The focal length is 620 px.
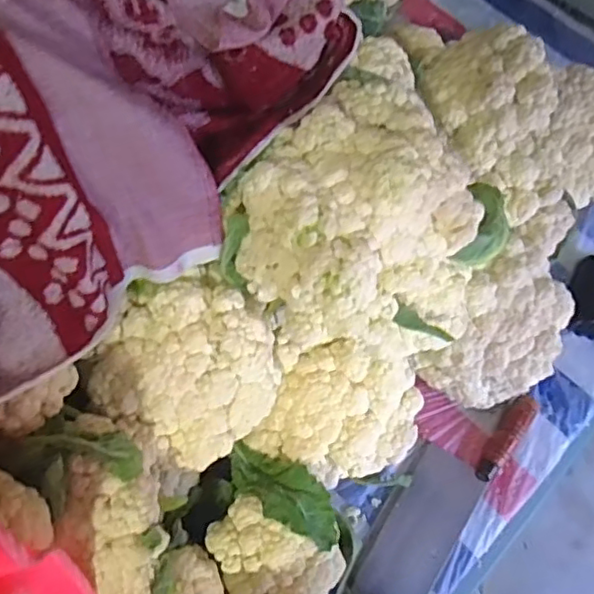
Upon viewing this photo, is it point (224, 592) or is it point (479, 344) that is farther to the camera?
point (479, 344)

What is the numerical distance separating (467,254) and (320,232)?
177 mm

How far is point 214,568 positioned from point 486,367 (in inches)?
13.96

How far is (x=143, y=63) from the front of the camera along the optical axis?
0.456 meters

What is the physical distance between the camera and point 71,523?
468mm

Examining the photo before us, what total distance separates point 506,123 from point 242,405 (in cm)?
39.6

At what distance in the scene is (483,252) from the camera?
59.6cm

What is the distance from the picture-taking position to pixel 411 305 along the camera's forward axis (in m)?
0.598

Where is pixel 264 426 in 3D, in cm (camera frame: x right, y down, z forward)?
(-3.4, 13.3, 62.8)

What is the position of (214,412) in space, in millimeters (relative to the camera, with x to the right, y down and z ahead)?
(-75, 105, 553)

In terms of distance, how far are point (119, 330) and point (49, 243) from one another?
0.544 feet

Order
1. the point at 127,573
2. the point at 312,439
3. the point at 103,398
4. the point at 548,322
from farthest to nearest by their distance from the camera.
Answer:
1. the point at 548,322
2. the point at 312,439
3. the point at 103,398
4. the point at 127,573

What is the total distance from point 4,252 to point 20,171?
7.1 cm

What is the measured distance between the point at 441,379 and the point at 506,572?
0.551 m

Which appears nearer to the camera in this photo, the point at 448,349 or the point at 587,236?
the point at 448,349

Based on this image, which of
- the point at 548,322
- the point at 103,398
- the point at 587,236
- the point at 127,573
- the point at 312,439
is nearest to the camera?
the point at 127,573

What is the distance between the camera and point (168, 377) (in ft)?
1.749

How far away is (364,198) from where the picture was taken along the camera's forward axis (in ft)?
1.642

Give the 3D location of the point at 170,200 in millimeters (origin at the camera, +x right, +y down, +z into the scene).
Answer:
(-99, -75, 477)

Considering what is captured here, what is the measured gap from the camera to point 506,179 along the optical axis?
0.730 m

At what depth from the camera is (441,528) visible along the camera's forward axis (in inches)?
26.93

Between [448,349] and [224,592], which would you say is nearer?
[224,592]

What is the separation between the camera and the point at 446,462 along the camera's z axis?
704mm
